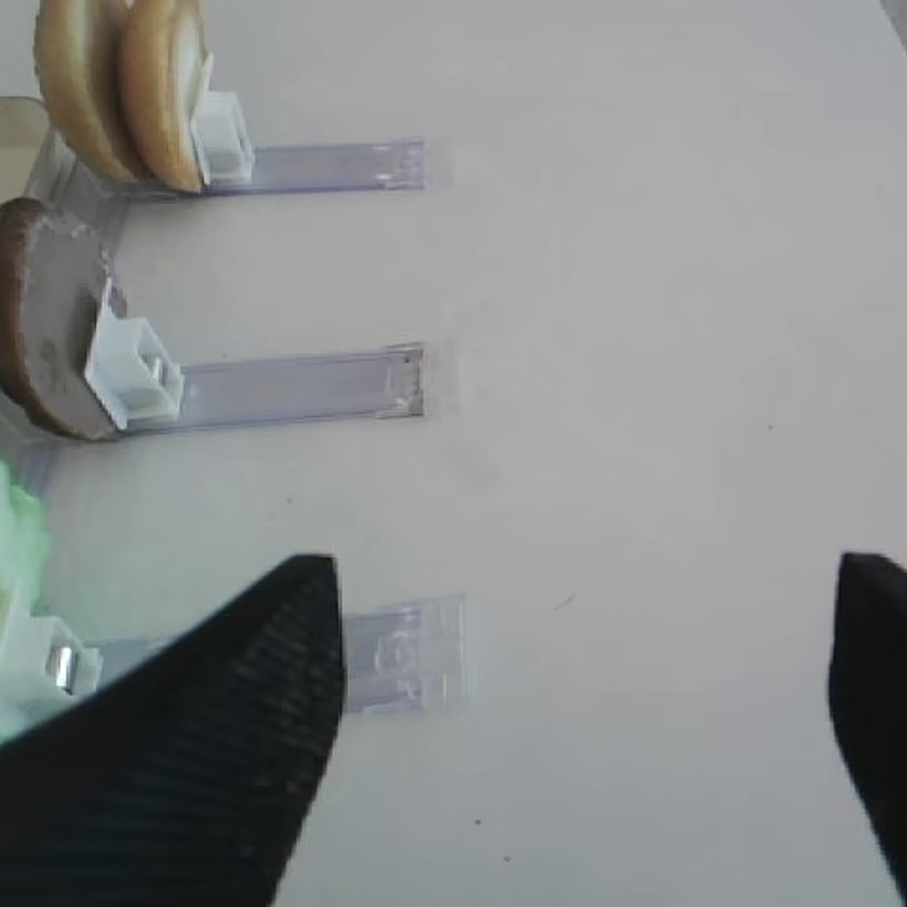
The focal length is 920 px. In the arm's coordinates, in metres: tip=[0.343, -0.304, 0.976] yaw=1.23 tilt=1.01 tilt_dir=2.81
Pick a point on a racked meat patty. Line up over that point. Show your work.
Racked meat patty: at (34, 350)
Going straight down, the gripper lands at: (584, 893)
Error right in the image ~ -0.187 m
Error up in the image ~ 0.154 m
Image right, in the arm's axes = (cos(yaw), sin(yaw)) = (cos(1.23), sin(1.23)) = (0.334, 0.942)
Image up, in the arm's axes = (-sin(yaw), cos(yaw)) = (-0.942, 0.334)
Move = error right * image right + error up * image up = -0.187 * (0.334, 0.942) + 0.154 * (-0.942, 0.334) = (-0.208, -0.125) m
Goal = tip + move = (0.343, -0.304) + (-0.208, -0.125) = (0.135, -0.429) m
Length of the move = sqrt((-0.208)**2 + (-0.125)**2) = 0.243 m
Already lined up (within 0.02 m)? 0.243 >= 0.02, so no
